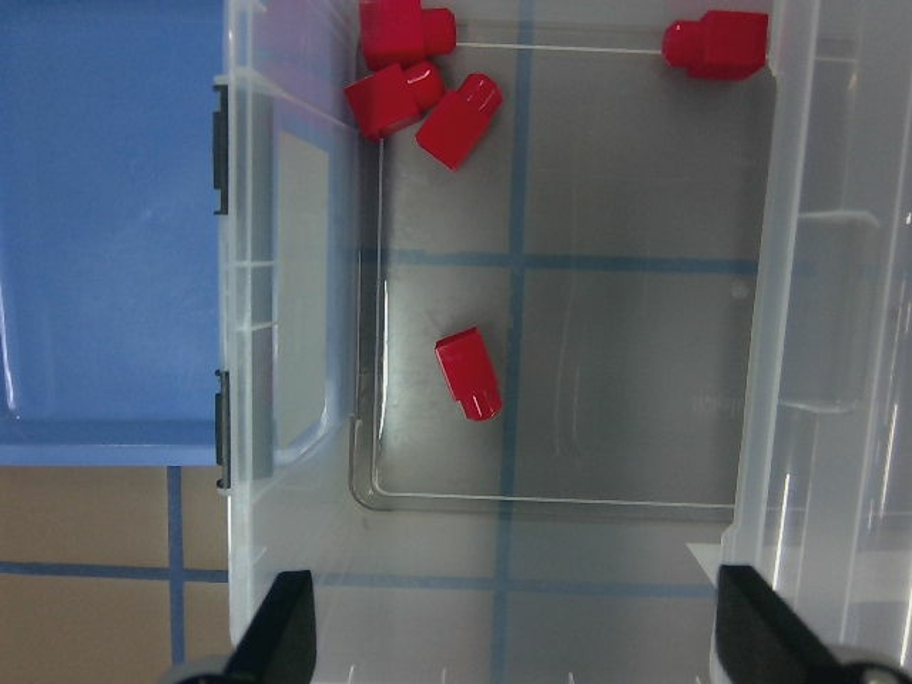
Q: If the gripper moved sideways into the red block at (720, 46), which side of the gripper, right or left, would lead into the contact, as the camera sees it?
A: Right
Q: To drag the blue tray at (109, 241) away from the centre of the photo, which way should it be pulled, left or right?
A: Left
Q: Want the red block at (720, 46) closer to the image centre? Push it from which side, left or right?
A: Right
